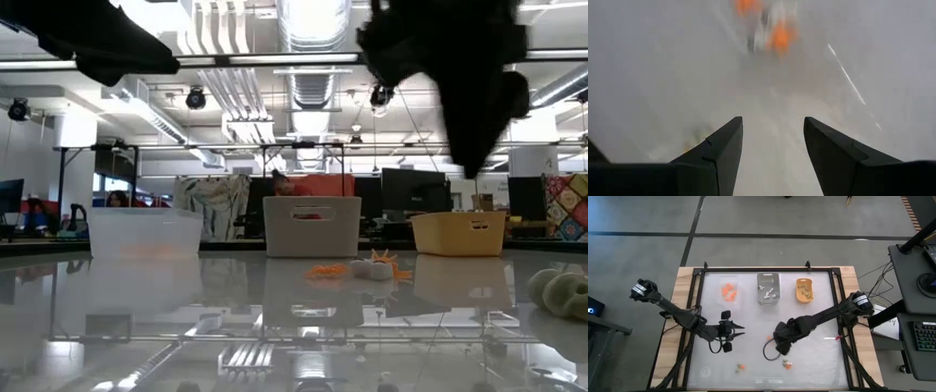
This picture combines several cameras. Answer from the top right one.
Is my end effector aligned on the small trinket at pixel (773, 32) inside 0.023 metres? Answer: No.
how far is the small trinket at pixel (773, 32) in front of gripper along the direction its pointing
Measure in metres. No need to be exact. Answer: Around 0.07 metres forward.
